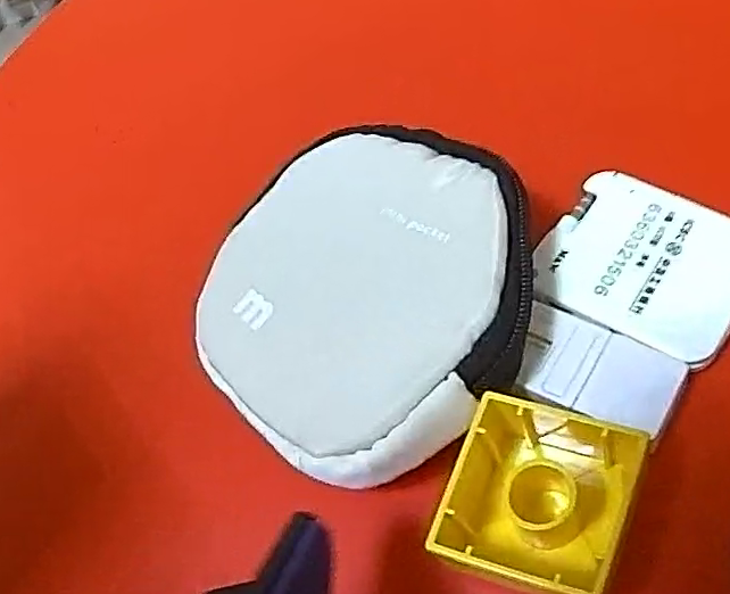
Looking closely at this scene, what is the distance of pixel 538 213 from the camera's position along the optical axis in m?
0.171

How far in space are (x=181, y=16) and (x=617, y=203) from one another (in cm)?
23.2

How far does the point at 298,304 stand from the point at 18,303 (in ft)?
0.431

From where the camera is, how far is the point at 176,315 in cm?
19.5

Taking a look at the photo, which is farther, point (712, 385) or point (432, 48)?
point (432, 48)

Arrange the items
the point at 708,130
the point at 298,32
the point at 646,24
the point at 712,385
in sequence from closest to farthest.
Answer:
1. the point at 712,385
2. the point at 708,130
3. the point at 646,24
4. the point at 298,32

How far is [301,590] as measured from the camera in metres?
0.099

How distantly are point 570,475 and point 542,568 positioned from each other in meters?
0.017

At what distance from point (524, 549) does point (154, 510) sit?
9.6 cm

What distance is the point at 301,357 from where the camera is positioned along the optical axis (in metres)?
0.148

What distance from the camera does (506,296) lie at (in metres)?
0.131

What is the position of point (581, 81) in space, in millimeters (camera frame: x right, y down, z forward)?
(61, -64, 192)

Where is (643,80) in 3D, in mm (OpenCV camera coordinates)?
(78, -65, 185)

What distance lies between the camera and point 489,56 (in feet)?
0.693

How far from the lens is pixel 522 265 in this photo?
134 mm

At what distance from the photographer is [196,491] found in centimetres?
16.2

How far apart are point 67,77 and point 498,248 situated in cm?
26.6

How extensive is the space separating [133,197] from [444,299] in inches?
5.58

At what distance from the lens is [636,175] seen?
167mm

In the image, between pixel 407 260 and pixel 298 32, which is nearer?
pixel 407 260

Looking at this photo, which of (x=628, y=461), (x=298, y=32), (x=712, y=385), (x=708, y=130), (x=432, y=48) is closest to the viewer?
(x=628, y=461)

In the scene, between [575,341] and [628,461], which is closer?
[628,461]

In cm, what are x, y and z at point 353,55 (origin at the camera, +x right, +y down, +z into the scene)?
(-0.7, -8.4, 23.4)
